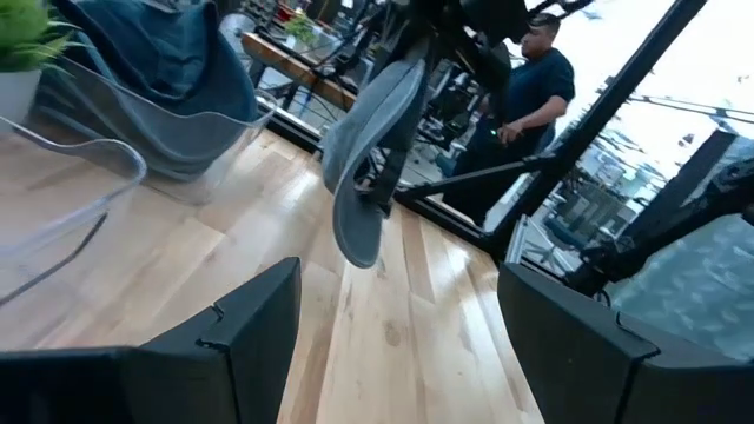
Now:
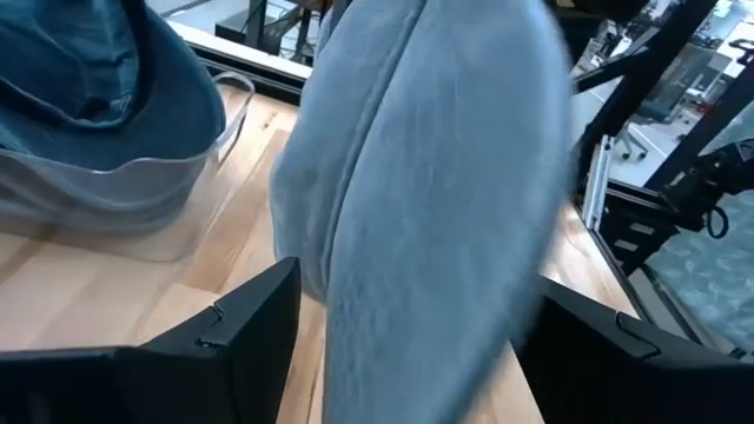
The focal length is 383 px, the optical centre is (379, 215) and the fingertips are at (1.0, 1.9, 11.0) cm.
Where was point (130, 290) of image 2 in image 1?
[160, 213]
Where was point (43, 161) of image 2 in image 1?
[128, 93]
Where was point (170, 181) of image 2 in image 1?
[210, 144]
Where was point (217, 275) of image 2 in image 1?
[223, 223]
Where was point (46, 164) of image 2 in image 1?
[130, 96]
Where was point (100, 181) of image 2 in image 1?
[163, 125]
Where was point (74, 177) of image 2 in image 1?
[146, 114]
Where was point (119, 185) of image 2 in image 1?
[175, 133]
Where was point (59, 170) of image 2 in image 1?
[138, 104]
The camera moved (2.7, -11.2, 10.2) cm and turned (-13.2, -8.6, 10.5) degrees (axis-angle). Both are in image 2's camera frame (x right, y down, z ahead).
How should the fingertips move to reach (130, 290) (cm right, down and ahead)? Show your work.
Match in image 1: (160, 213)
Lens distortion: small
Without the rotation = (160, 213) rotated by (13.2, 8.6, -10.5) degrees = (223, 160)
Disparity in y = 160 - 290 = -130 px
Pixels from centre = 160 - 215 = -55 px
Depth = (focal length · move down - pixels from centre · move ahead) / disparity = (383 · (-11.2) - (-55) · 10.2) / (-130) = (-4289.6 - (-561)) / (-130) = -3728.6 / (-130) = 28.7 cm
Right of the camera ≈ -19.0 cm
Down from the camera ≈ 5.7 cm
Offset = (right, down, depth) - fingertips = (-19.0, 5.7, 28.7) - (1.0, 1.9, 11.0) = (-20.0, 3.8, 17.7) cm
Would closing now pinch that exact spot? no
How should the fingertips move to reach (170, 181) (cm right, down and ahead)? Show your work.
Match in image 1: (210, 144)
Lens distortion: small
Without the rotation = (210, 144) rotated by (13.2, 8.6, -10.5) degrees = (249, 82)
Disparity in y = 82 - 181 = -99 px
Pixels from centre = 82 - 215 = -133 px
Depth = (focal length · move down - pixels from centre · move ahead) / disparity = (383 · (-11.2) - (-133) · 10.2) / (-99) = (-4289.6 - (-1356.6)) / (-99) = -2933 / (-99) = 29.6 cm
Right of the camera ≈ -16.4 cm
Down from the camera ≈ -2.6 cm
Offset = (right, down, depth) - fingertips = (-16.4, -2.6, 29.6) - (1.0, 1.9, 11.0) = (-17.4, -4.5, 18.6) cm
Would closing now pinch that exact spot? no
